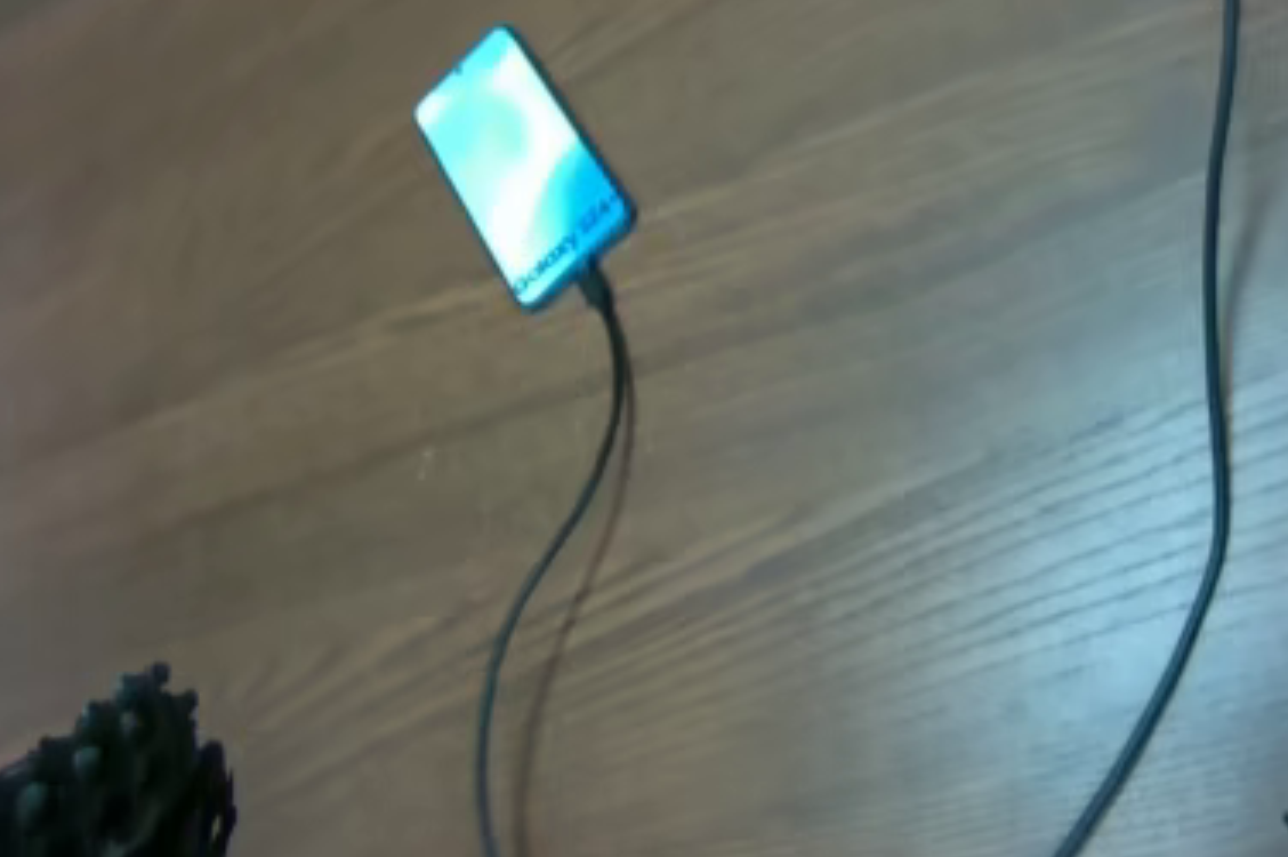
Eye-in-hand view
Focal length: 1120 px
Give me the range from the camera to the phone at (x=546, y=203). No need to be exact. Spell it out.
Twenty-two inches.
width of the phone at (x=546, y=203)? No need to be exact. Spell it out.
Three inches.
